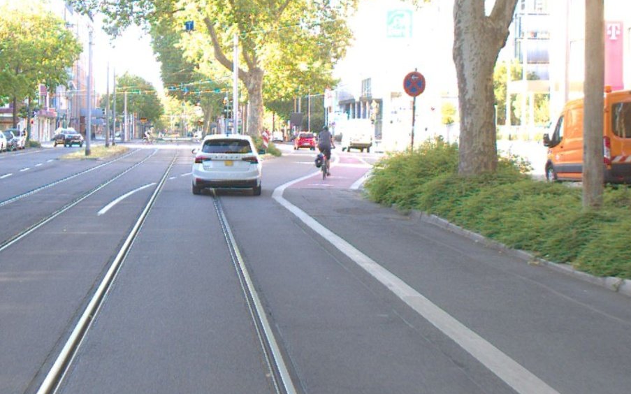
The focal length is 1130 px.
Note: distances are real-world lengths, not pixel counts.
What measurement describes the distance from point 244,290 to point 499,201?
8.23 metres

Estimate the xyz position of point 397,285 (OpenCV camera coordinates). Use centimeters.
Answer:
(82, 84, 1157)

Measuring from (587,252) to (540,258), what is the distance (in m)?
1.17

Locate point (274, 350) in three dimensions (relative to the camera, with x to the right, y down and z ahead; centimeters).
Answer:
(-30, 105, 821)

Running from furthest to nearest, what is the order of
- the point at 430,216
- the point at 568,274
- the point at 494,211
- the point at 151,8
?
the point at 151,8
the point at 430,216
the point at 494,211
the point at 568,274

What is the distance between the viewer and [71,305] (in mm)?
9756

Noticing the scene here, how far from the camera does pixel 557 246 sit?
14259mm

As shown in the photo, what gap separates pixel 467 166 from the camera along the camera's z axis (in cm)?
2130

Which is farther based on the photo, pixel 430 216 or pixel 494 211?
pixel 430 216

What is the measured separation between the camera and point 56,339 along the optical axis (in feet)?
26.8

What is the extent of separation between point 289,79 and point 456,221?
59488 millimetres

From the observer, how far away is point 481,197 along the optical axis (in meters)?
18.9

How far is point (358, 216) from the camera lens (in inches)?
837

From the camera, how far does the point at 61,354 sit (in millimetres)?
7702

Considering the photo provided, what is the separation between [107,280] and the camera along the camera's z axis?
450 inches

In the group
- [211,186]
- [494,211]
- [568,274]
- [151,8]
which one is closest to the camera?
[568,274]

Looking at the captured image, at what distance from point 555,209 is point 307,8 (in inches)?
1964

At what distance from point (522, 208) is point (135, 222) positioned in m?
6.26

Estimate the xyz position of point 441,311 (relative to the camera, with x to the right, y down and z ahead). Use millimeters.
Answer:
(1074, 932, 9896)

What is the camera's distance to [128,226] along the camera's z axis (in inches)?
699

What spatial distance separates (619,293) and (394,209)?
1219 cm

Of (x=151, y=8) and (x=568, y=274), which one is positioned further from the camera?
(x=151, y=8)

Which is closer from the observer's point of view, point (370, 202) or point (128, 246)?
point (128, 246)
